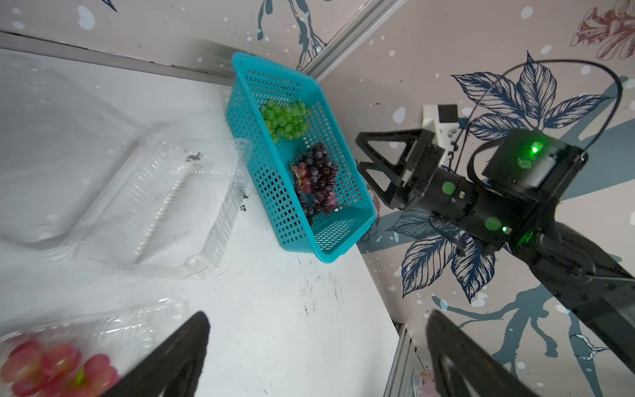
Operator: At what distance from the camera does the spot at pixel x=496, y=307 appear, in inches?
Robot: ~19.9 inches.
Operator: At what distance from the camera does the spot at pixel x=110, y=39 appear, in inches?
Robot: ~12.7 inches.
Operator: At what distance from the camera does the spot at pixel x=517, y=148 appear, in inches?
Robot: ~9.4 inches.
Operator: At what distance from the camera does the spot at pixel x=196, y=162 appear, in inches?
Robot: ~13.9 inches.
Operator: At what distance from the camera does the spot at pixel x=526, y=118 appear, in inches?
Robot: ~15.9 inches.
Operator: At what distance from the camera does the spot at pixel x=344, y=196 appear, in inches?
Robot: ~21.9 inches.
